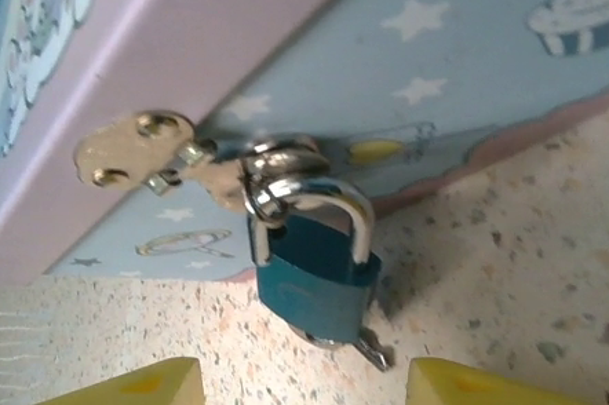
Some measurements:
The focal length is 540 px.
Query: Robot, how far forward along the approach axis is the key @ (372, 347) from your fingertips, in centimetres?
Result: 2.3cm
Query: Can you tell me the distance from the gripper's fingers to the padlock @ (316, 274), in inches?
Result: 0.8in
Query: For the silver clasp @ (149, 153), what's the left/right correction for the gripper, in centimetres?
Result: 2.1cm left
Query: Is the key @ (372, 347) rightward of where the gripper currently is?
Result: Yes
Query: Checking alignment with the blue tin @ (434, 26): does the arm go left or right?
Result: Right
